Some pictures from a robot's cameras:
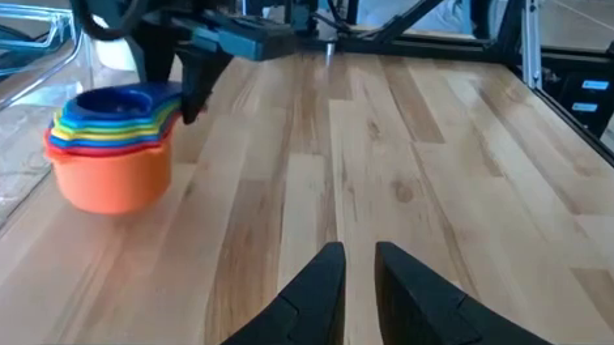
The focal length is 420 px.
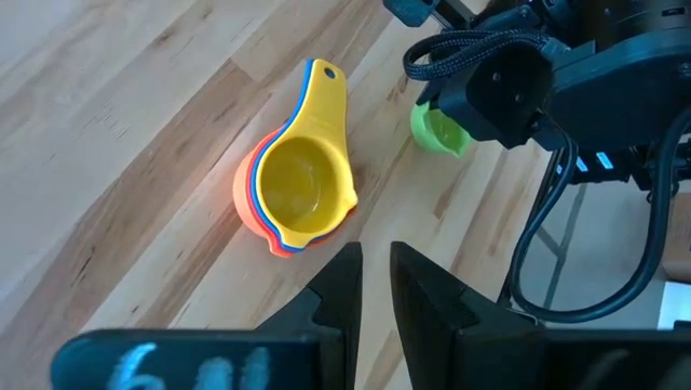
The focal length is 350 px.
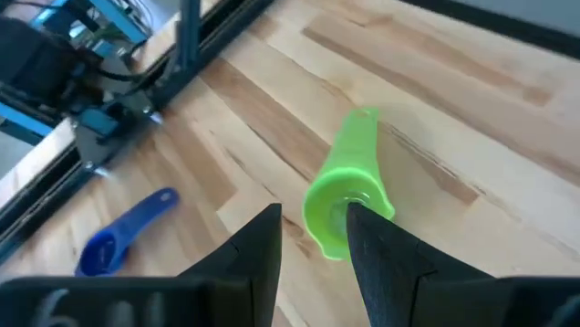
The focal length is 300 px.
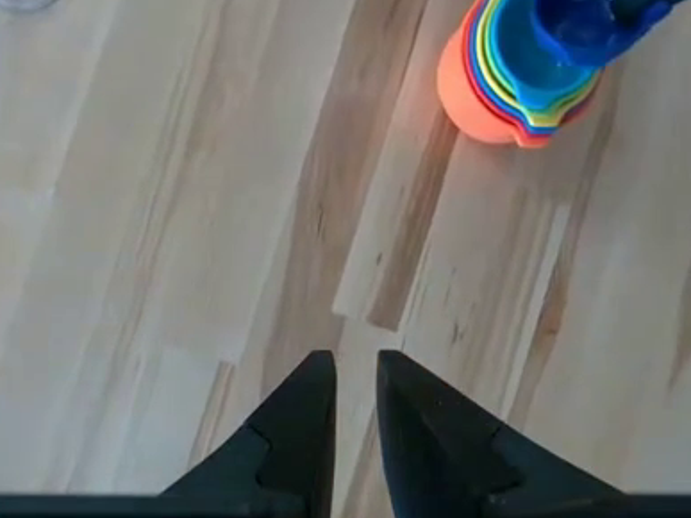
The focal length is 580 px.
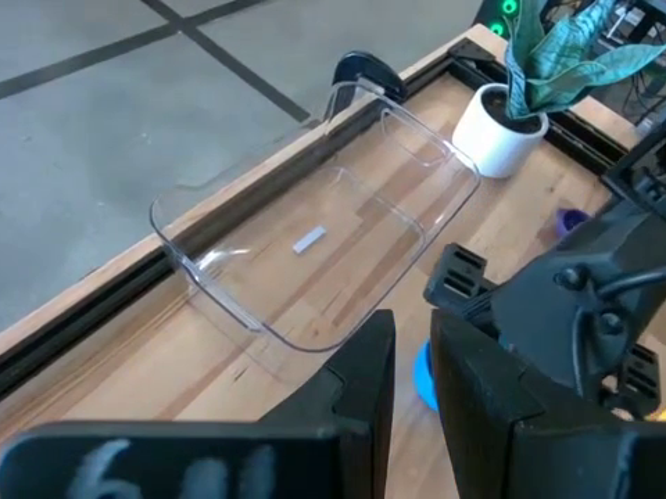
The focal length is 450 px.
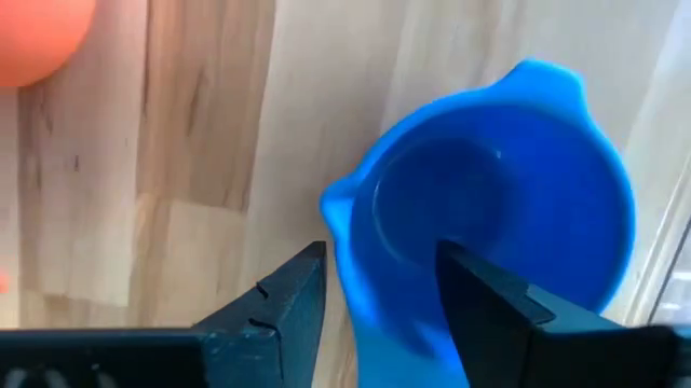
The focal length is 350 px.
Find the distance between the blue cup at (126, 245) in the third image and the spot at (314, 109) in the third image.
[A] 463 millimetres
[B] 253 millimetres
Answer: [B]
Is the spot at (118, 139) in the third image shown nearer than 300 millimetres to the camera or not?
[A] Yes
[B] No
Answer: [B]
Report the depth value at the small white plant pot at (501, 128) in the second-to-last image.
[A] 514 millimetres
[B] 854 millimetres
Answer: [A]
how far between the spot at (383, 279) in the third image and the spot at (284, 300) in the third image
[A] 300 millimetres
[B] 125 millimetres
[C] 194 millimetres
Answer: [C]
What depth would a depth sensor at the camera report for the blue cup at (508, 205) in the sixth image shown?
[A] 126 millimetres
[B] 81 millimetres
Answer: [A]
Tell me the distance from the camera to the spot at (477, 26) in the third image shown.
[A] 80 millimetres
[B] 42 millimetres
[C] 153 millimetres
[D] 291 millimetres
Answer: [D]
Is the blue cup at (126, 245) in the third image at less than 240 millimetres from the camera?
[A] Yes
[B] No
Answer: [B]
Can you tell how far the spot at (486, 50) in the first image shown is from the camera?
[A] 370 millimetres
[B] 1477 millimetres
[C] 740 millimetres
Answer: [C]
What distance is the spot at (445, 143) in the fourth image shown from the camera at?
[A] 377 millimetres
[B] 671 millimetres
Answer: [A]
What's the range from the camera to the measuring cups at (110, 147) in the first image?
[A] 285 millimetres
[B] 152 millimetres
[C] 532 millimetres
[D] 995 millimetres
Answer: [A]
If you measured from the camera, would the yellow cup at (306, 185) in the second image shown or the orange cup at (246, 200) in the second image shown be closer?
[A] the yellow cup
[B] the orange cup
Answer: [B]
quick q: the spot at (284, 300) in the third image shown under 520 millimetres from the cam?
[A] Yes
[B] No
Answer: [A]
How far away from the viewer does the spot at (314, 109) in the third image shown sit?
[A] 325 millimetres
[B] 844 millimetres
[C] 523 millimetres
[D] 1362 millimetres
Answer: [A]
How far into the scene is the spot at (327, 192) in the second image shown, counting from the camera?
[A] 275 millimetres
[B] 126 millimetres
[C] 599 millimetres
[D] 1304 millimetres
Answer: [A]
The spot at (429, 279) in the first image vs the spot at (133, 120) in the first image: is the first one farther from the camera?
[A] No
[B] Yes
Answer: [A]
